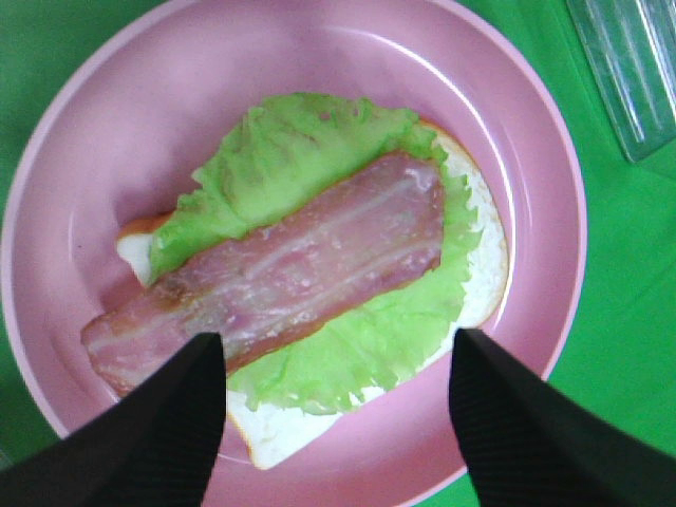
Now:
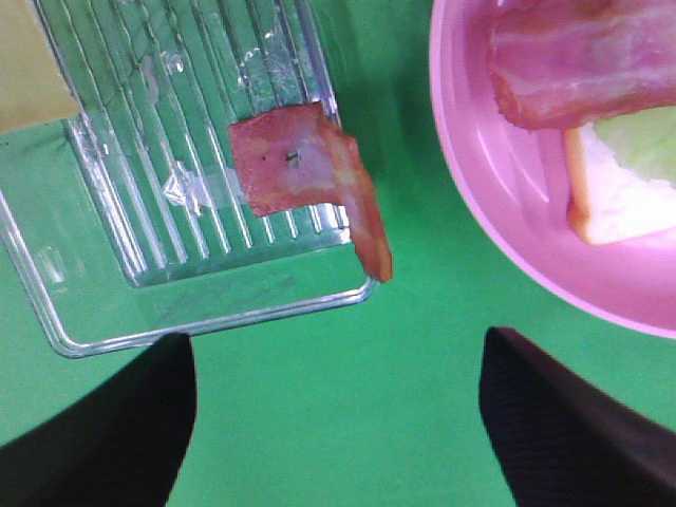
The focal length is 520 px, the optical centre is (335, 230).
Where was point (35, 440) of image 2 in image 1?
on the gripper
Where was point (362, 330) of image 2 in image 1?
out of view
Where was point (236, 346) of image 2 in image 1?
out of view
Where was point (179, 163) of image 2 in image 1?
out of view
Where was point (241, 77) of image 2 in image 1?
out of view
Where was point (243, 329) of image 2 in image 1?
out of view
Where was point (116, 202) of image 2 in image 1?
out of view
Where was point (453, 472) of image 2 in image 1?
out of view
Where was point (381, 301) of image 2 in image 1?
out of view
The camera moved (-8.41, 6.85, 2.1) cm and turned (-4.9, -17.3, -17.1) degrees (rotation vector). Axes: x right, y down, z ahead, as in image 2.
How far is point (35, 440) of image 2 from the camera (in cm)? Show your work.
Match in image 1: it moves with the camera, so can't triangulate
Depth by eye ~ 7.5 cm
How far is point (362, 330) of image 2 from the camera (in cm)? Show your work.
Match in image 1: out of view, so can't triangulate
Depth by eye ~ 24.5 cm
